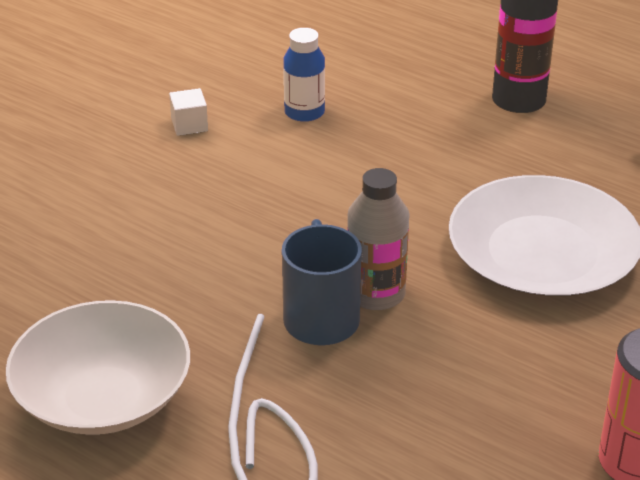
Query: Which object, the spot at x=616, y=379 or the plate near x=545, y=235, has more distance to the camera?
A) the spot at x=616, y=379
B) the plate near x=545, y=235
Result: B)
Query: Which object, the mug near x=321, y=294 or the spot at x=321, y=169, has more distance to the camera?
A) the mug near x=321, y=294
B) the spot at x=321, y=169
Result: B)
Query: Tell me the distance from the viewpoint to the spot at x=171, y=345.
A) 0.13 m
B) 0.27 m
C) 1.19 m
D) 0.56 m
Result: C)
Query: Report the depth value at the bottle near x=381, y=239.
A) 2.18 m
B) 1.22 m
Result: B)
